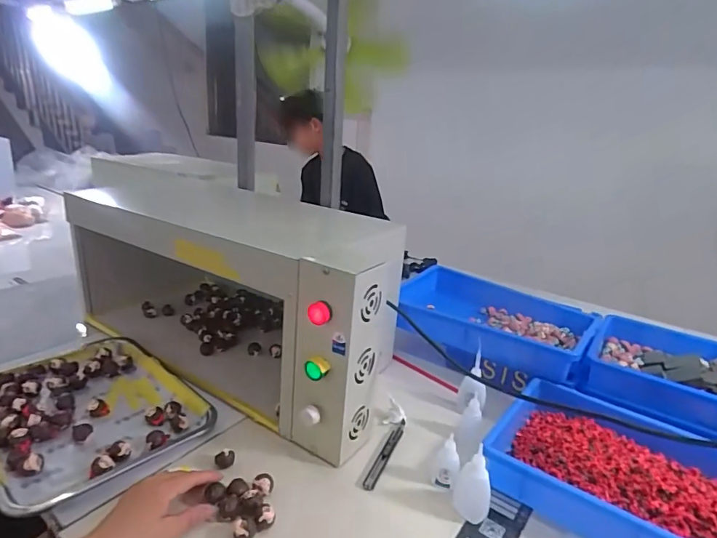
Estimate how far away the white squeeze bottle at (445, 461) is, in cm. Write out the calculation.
Edges: (452, 433), (438, 486)
Real span parallel to the image plane ≈ 7.2 cm
Span in the image = √((452 − 438)² + (486 − 433)²) = 55 px
Focal length ≈ 450 px
Distance = focal length × real span / span in the image = 450 × 7.2 / 55 = 58.9 cm
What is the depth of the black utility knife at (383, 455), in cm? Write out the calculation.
Edges: (403, 420), (365, 490)
Real span parallel to the image plane ≈ 11.3 cm
Span in the image = √((403 − 365)² + (490 − 420)²) = 80 px
Distance = focal length × real span / span in the image = 450 × 11.3 / 80 = 63.6 cm
